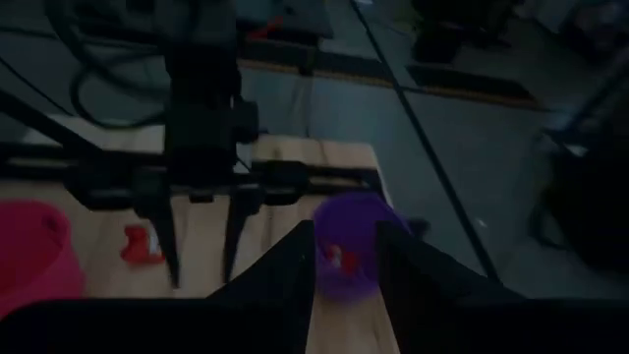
Estimate the distance from the camera to pixel (465, 105). [feet] Digits only.
Answer:
10.2
Measure the straight-line distance from pixel (52, 51) to pixel (465, 105). [feet] Digits only.
Answer:
11.3
How far off is pixel (529, 270) from whoever took this picture, in feet? Digits only.
Answer:
6.0
How far back from the lens is pixel (142, 133), in feet? Digits only.
Answer:
2.3
Of pixel (358, 16) and pixel (52, 51), which lies nearer to the camera?
Answer:
pixel (52, 51)
